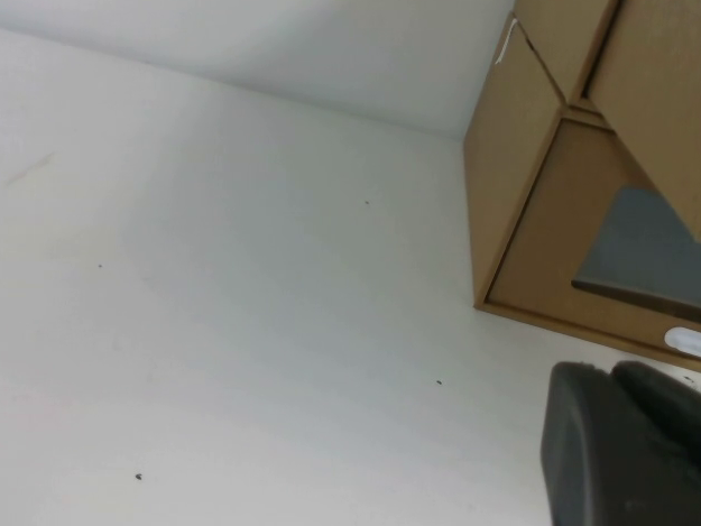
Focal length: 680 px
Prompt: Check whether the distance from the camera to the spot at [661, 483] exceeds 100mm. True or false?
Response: False

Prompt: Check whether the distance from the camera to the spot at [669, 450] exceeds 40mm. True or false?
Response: True

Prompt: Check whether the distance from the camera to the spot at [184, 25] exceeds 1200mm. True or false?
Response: False

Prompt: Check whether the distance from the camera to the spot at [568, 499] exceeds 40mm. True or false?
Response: True

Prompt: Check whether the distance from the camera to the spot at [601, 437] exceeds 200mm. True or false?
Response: False

